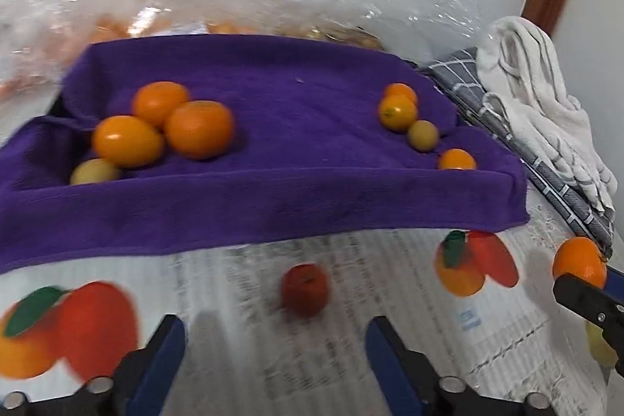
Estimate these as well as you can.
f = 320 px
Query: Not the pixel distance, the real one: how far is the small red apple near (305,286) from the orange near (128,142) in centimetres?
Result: about 12.5 centimetres
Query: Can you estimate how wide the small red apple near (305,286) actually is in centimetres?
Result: about 2.1 centimetres
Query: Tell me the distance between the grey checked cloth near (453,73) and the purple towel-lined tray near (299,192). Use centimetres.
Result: about 32.5 centimetres
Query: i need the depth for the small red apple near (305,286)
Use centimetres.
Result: about 13.6 centimetres
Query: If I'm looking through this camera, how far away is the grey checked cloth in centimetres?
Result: about 31.9 centimetres
